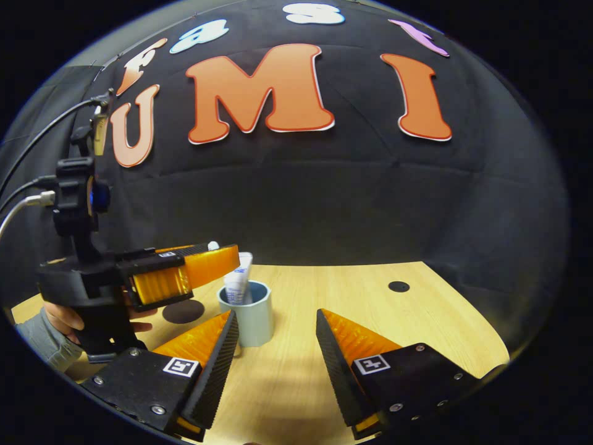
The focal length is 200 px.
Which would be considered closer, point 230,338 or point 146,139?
point 230,338

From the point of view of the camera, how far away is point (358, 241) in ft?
1.667

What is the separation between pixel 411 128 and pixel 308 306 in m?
0.525

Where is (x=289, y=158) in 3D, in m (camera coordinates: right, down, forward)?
(-0.014, -0.172, 0.447)

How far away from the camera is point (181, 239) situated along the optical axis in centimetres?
55.3

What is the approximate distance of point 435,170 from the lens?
42.0 cm

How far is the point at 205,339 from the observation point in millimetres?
90

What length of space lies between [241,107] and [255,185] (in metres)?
0.234

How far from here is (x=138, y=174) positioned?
0.480 meters

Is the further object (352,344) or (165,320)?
(165,320)

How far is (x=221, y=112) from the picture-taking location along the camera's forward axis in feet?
1.337

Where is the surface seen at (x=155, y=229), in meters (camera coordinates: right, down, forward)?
(-0.476, 0.025, 0.550)

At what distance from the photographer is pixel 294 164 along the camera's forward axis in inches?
17.79

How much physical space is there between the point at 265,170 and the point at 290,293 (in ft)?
1.069

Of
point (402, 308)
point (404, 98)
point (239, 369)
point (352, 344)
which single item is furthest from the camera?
point (404, 98)

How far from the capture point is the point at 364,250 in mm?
515

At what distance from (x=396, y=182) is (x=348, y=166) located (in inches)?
5.24
